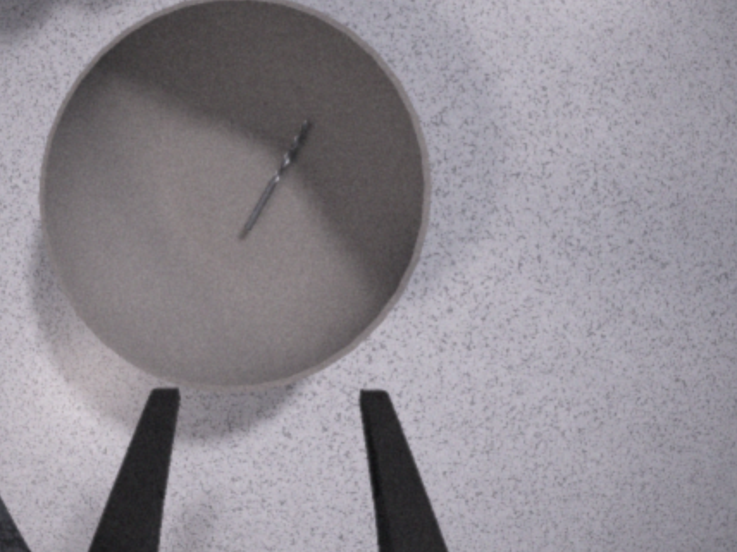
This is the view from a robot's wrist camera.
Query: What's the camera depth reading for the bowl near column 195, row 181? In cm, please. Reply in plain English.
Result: From where the picture was taken, the bowl near column 195, row 181 is about 23.8 cm away.
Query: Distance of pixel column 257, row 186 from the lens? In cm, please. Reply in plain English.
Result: Pixel column 257, row 186 is at a depth of 24.0 cm.
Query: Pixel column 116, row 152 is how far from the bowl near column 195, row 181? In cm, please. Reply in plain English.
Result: Measured point to point, the bowl near column 195, row 181 and pixel column 116, row 152 are 4.4 cm apart.
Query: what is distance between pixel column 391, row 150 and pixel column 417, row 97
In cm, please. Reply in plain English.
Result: distance from pixel column 391, row 150 to pixel column 417, row 97 is roughly 4.7 cm
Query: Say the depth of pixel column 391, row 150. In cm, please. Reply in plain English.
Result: In this image, the depth of pixel column 391, row 150 is roughly 21.6 cm.
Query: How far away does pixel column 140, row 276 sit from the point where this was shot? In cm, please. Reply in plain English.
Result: Looking through the camera, pixel column 140, row 276 is about 22.9 cm away.
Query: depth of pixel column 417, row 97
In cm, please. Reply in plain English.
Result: The image puts pixel column 417, row 97 at a depth of 24.3 cm.
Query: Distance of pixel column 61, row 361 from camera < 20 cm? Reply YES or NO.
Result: NO
